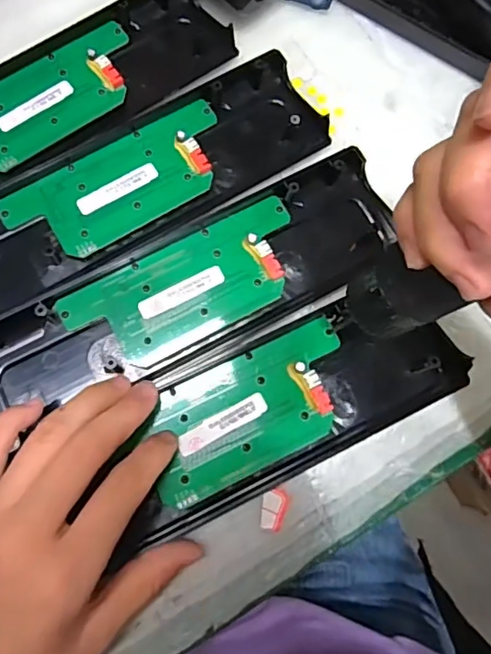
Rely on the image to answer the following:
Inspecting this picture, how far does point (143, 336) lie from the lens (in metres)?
0.291

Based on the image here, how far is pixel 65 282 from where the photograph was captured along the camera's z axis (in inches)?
11.64

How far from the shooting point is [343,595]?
0.463m

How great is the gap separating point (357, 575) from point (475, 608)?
27.30 inches

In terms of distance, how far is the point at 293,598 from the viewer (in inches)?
17.50

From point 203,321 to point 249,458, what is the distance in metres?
0.073

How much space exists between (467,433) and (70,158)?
271mm

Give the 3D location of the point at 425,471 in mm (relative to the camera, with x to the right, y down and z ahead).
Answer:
(95, 74, 310)

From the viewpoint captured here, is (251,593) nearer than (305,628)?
Yes

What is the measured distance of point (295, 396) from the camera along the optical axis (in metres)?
0.291

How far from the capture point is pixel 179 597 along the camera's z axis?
0.930ft

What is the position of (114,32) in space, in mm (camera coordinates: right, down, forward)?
(-83, -187, 319)

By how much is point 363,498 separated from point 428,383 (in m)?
0.069

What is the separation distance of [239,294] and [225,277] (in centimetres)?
1.2

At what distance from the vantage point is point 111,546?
229 millimetres

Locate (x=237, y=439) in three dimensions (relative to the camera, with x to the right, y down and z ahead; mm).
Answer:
(-5, 55, 285)

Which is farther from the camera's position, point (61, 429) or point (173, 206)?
point (173, 206)

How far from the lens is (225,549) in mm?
288

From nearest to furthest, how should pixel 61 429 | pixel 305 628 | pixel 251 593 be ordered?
pixel 61 429, pixel 251 593, pixel 305 628

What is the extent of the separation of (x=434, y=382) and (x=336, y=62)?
210 millimetres

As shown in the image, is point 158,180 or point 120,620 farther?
point 158,180

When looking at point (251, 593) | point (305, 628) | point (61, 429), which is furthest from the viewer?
point (305, 628)

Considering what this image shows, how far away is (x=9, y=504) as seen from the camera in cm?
22.6
